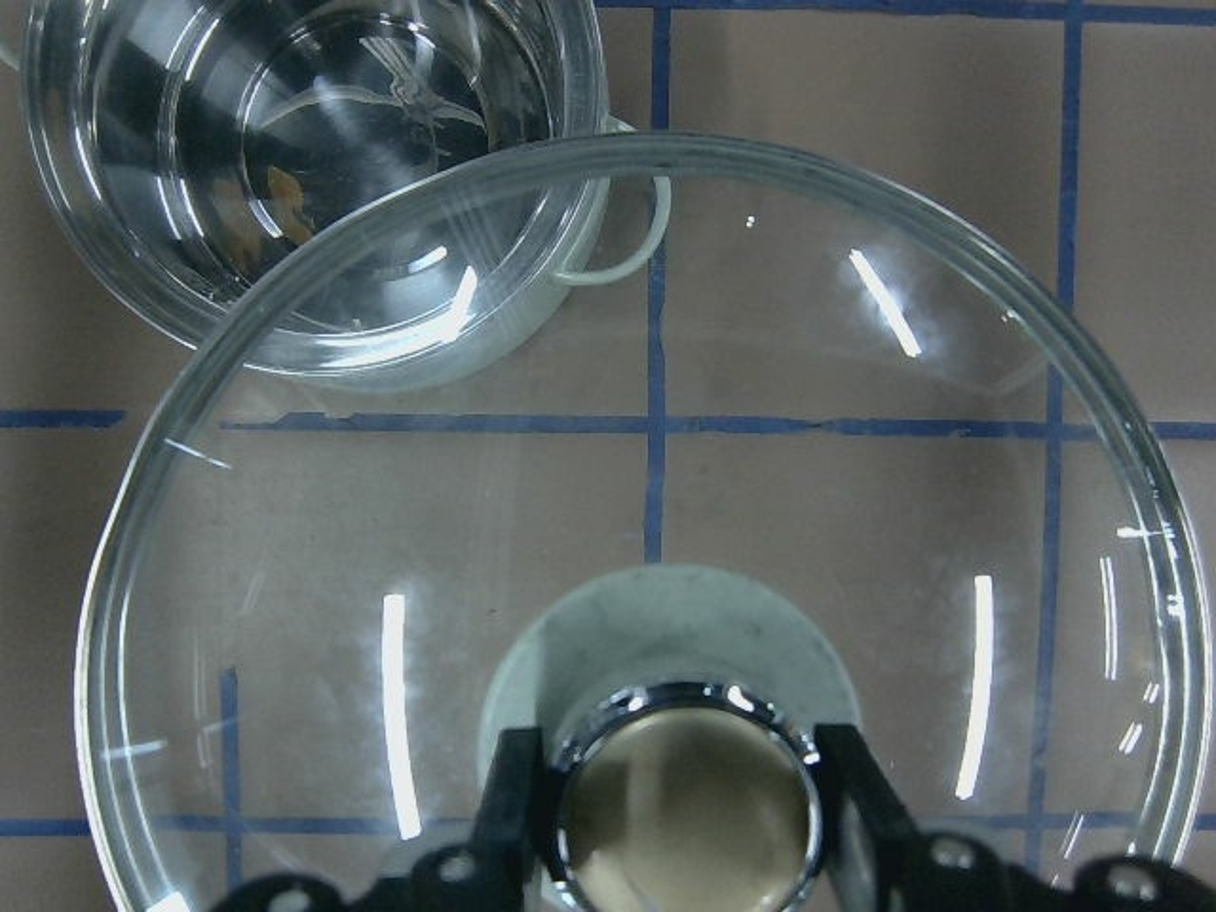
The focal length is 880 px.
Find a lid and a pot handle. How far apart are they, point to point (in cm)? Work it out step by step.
Lid: pixel (812, 470), depth ≈ 50.8 cm
Pot handle: pixel (597, 276), depth ≈ 37.8 cm
Offset across the image ≈ 14.8 cm
Depth offset = 50.8 - 37.8 = 13.0 cm
Total distance = √(offset across the image² + depth offset²) = √(14.8² + 13.0²) = 19.7 cm
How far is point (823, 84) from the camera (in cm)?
49.5
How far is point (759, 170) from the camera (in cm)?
19.0
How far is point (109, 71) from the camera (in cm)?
38.1
